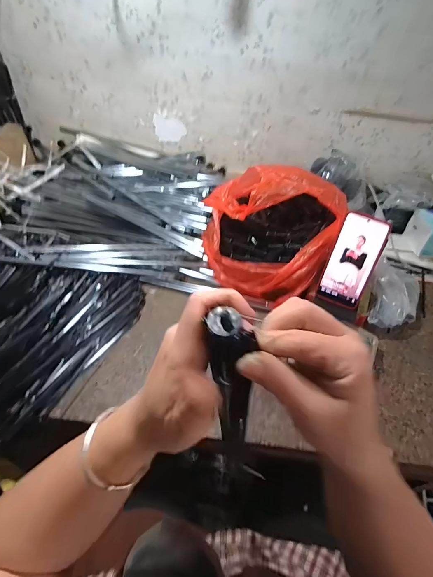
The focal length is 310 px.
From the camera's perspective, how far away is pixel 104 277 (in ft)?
2.017

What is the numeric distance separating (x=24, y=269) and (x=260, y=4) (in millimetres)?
672

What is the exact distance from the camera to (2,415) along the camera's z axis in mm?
492

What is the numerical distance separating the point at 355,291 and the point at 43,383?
52.9cm

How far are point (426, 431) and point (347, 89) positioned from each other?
694mm

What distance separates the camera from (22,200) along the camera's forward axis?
728 millimetres

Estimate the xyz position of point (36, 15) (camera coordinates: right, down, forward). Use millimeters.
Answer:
(-377, -584, 650)

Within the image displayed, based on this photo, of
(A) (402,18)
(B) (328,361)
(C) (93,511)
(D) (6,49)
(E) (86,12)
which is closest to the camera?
(B) (328,361)

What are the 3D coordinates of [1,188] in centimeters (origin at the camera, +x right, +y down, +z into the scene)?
(-44.8, -21.9, 68.9)

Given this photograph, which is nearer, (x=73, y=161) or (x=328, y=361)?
(x=328, y=361)

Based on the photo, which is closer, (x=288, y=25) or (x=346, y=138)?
(x=288, y=25)

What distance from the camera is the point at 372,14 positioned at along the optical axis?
1.727 feet

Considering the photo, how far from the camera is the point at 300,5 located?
53.8 centimetres

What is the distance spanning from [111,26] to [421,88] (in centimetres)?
68.8

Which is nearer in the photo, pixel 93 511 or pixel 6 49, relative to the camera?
pixel 93 511

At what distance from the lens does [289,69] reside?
0.625 meters

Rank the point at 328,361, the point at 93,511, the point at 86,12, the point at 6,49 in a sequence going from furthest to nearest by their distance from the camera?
the point at 6,49, the point at 86,12, the point at 93,511, the point at 328,361

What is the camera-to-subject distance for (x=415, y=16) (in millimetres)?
522

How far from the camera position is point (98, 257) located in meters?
0.649

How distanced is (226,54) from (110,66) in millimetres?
274

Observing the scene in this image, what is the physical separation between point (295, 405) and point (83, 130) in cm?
91.9

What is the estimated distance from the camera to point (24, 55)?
0.711 metres

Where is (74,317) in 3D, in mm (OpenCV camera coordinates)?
(-243, 46, 577)
